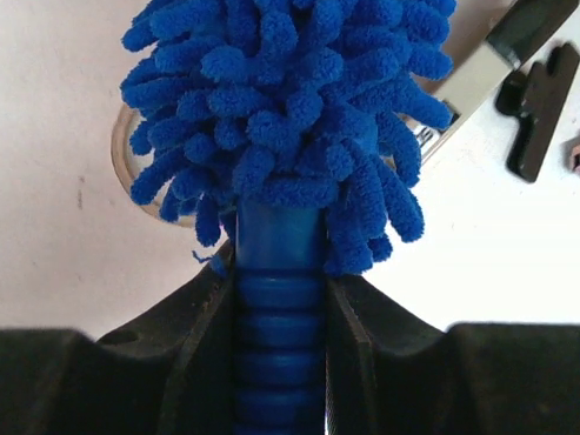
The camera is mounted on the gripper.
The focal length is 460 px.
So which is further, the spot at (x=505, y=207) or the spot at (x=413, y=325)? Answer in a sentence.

Out of the spot at (x=505, y=207) and the spot at (x=413, y=325), the one further from the camera is the spot at (x=505, y=207).

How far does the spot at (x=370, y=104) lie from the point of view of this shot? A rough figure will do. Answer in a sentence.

The estimated depth of the spot at (x=370, y=104) from the camera is 11cm.

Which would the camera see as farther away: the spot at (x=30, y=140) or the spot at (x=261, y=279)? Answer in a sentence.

Between the spot at (x=261, y=279) and the spot at (x=30, y=140), the one that lies farther from the camera is the spot at (x=30, y=140).

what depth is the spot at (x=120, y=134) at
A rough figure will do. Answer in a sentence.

Looking through the camera, the spot at (x=120, y=134) is about 25cm away.

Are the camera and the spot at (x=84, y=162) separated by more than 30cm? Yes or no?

No.

